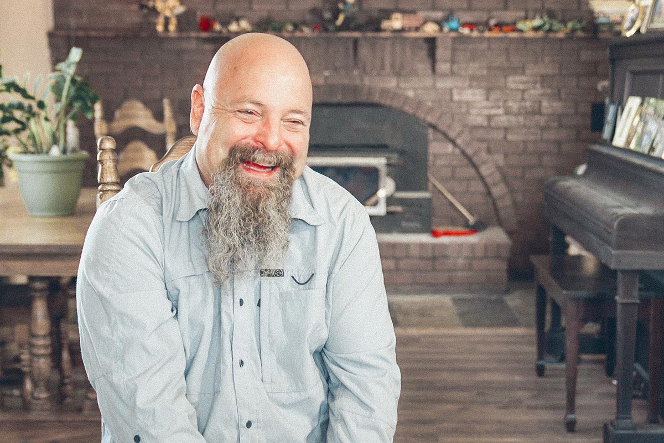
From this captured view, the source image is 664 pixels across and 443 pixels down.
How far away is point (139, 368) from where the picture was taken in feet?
4.91

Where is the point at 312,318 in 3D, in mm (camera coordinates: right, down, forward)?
(-39, 195, 1598)

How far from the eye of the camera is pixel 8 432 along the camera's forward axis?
2984 mm

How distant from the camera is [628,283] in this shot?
2.74 m

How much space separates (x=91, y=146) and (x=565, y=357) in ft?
11.0

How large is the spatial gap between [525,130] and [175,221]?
395 cm

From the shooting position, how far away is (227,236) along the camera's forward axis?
1602 millimetres

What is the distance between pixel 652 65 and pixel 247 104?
2.21 metres

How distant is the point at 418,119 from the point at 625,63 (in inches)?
72.9

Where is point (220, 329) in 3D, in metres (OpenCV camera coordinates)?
(-0.22, 0.21, 1.58)

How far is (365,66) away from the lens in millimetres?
5109

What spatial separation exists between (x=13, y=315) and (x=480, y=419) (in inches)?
72.5

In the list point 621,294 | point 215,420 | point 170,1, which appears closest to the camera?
point 215,420

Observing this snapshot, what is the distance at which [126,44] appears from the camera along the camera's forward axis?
5.11m

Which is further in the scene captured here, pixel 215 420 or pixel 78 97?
pixel 78 97

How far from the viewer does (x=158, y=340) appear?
1515 mm

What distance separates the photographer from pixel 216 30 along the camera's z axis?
197 inches

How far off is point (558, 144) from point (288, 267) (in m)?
3.94

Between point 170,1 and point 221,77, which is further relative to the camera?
point 170,1

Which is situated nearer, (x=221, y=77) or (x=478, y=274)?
(x=221, y=77)

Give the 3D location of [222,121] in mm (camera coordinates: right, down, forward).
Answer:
(-219, -199, 1591)

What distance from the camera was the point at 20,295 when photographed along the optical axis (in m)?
3.14

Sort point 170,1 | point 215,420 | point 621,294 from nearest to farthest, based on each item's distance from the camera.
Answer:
1. point 215,420
2. point 621,294
3. point 170,1
